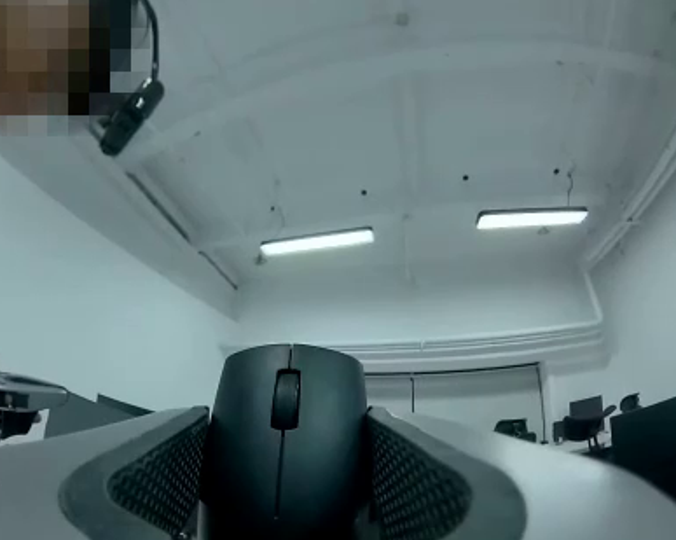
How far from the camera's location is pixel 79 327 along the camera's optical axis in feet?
4.947

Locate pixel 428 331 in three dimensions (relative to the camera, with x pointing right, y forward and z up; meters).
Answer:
(1.206, 3.433, -0.792)

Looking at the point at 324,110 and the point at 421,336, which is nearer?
the point at 324,110

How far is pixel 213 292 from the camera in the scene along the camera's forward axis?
3.620m

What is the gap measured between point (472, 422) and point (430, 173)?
122.60 inches

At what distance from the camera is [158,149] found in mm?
2040

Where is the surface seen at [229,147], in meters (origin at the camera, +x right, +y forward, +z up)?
(-1.021, 2.306, 1.215)

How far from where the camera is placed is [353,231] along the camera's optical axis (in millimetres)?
2526

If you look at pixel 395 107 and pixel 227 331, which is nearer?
pixel 395 107

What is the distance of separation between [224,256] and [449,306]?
3.343 m

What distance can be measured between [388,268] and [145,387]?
3.452 meters

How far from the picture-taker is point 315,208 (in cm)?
303.9

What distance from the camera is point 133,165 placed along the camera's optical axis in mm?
2135

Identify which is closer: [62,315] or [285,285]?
[62,315]

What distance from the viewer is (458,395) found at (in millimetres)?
3337

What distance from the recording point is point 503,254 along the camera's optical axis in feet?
11.877

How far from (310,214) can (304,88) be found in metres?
1.515
